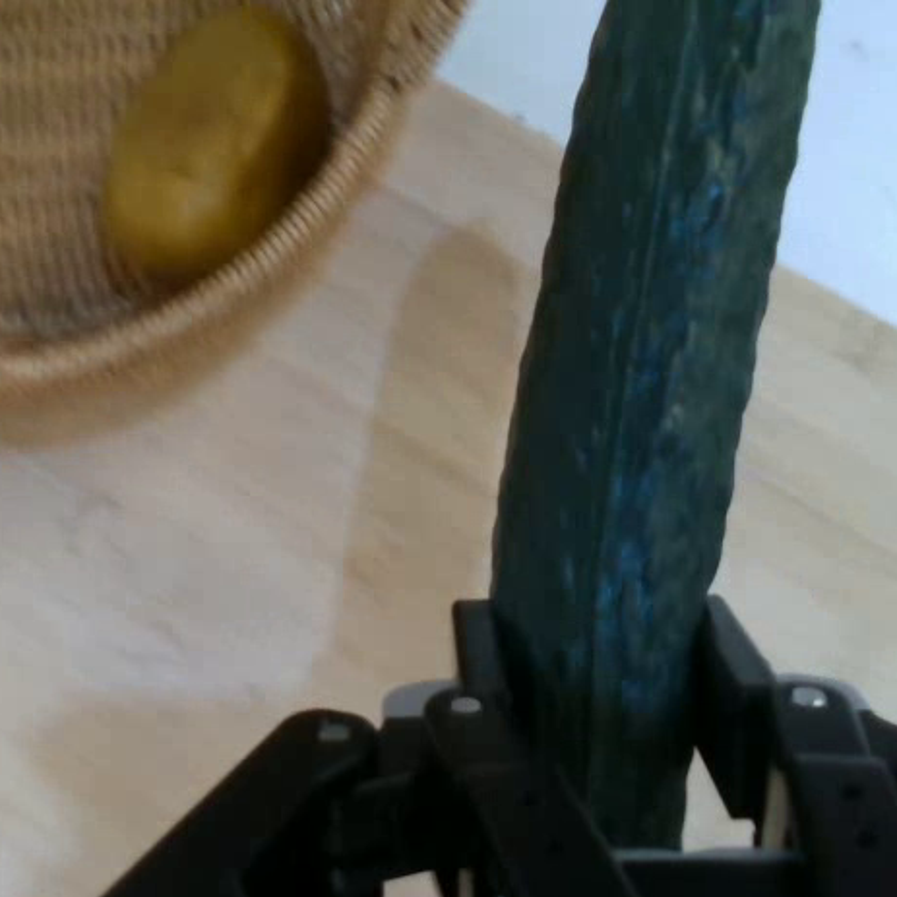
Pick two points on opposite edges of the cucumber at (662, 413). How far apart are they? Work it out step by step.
Real span ~ 3.2 cm
Endpoints: (517, 389), (741, 427)
Span in the image = sqrt((741 - 517)**2 + (427 - 389)**2) = 227 px
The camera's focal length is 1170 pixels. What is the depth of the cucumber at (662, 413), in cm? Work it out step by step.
Depth = focal length * real span / span in the image = 1170 * 3.2 / 227 = 16.5 cm
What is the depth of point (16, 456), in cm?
36.6
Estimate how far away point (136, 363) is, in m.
0.374
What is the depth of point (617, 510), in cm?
15.9
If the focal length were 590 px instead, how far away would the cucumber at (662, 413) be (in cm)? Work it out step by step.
Depth = focal length * real span / span in the image = 590 * 3.2 / 227 = 8.3 cm
